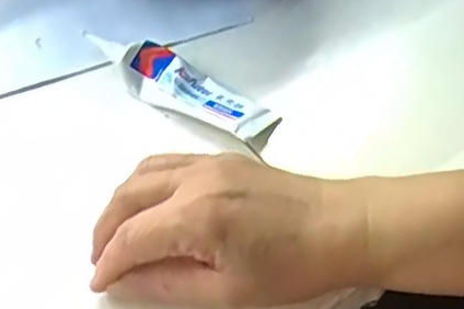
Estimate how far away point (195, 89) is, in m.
0.403
